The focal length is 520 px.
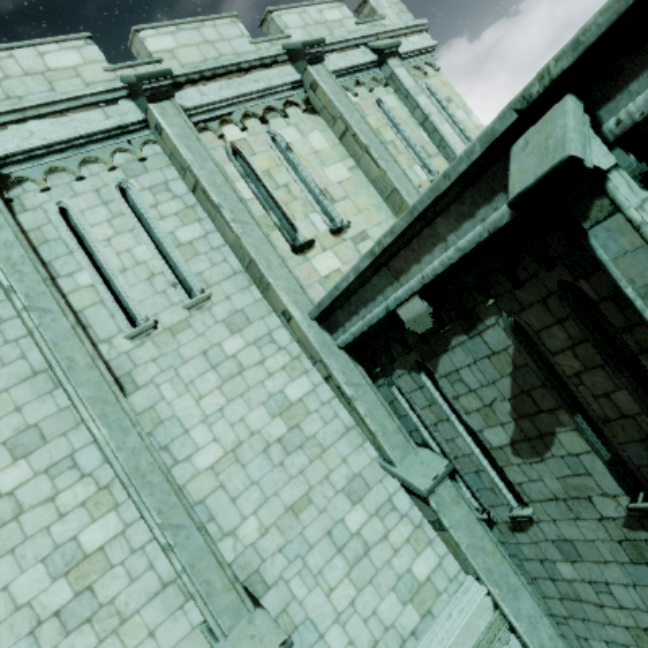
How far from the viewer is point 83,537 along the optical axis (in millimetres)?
7205

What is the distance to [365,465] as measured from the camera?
8.64 metres

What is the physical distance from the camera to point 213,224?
9.33 metres

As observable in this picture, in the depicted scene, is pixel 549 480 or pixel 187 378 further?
pixel 187 378

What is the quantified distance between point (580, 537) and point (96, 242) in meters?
8.20

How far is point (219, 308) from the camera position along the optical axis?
29.1ft

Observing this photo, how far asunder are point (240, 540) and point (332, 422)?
2114 mm

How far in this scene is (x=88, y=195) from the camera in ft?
28.6

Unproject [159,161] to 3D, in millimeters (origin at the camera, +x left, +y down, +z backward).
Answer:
(2929, -2979, -9357)

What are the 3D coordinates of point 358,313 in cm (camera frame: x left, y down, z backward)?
(-55, -20, -788)

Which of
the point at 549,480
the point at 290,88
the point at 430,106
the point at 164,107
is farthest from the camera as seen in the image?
the point at 430,106

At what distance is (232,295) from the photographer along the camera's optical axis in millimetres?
9032

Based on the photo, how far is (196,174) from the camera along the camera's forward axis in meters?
8.88

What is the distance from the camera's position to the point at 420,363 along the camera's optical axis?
768 cm

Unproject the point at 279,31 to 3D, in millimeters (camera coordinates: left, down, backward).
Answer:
(1042, -6854, -11436)

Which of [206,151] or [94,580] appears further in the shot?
[206,151]

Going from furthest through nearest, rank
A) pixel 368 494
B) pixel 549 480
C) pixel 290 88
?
pixel 290 88, pixel 368 494, pixel 549 480

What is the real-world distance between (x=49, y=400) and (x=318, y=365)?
12.5 ft

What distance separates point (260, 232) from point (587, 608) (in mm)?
7403

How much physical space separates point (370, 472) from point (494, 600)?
2.54 metres

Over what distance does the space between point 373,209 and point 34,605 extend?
8.12m

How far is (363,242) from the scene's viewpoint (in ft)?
34.2
